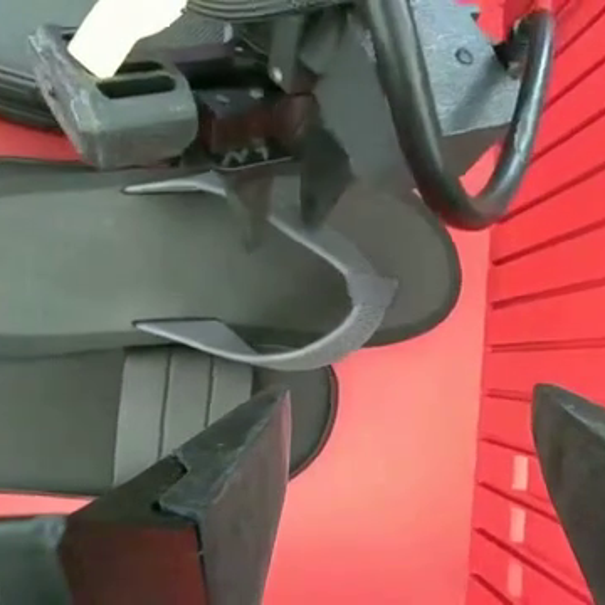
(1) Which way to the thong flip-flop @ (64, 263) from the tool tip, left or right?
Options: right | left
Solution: left
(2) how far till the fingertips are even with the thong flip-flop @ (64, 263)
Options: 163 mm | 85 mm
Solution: 163 mm
